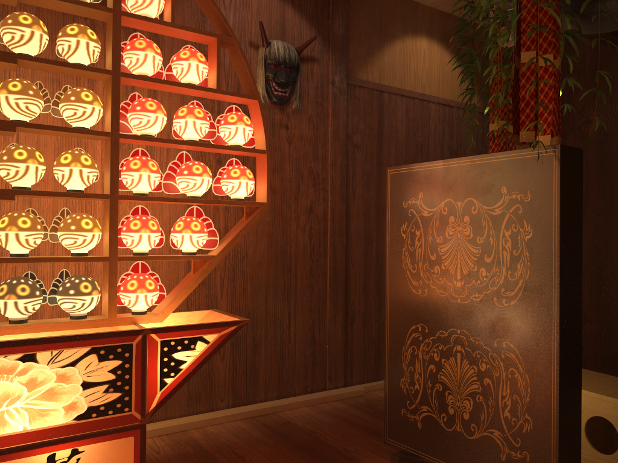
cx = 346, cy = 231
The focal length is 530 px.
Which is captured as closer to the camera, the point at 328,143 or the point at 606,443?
the point at 606,443

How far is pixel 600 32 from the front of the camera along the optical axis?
1949mm

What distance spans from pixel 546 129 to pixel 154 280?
4.97 feet

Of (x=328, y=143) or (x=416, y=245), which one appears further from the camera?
(x=328, y=143)

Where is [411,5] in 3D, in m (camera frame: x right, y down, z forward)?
(0.43, -1.51, 3.56)

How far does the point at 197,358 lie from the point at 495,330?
1077 mm

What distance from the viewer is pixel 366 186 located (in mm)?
3340

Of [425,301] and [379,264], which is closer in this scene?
[425,301]

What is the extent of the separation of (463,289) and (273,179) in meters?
1.38

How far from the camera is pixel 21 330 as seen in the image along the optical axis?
68.0 inches

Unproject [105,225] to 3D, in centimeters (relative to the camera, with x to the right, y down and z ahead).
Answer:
(-87, -2, 194)

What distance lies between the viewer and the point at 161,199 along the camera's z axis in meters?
1.99

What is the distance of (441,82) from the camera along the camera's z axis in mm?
3720

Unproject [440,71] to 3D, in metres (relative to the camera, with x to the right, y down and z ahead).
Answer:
(0.65, -1.12, 3.72)

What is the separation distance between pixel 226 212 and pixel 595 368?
2.91 meters

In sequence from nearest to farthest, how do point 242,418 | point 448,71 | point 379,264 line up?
point 242,418
point 379,264
point 448,71

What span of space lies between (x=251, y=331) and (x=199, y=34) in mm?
1538

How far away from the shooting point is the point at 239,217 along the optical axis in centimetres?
285

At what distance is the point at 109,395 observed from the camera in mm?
1765

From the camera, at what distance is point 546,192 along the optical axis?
1.74 metres

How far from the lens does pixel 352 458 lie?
7.45 feet

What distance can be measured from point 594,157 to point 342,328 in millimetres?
2293

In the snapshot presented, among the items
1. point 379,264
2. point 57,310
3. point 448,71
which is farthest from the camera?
point 448,71
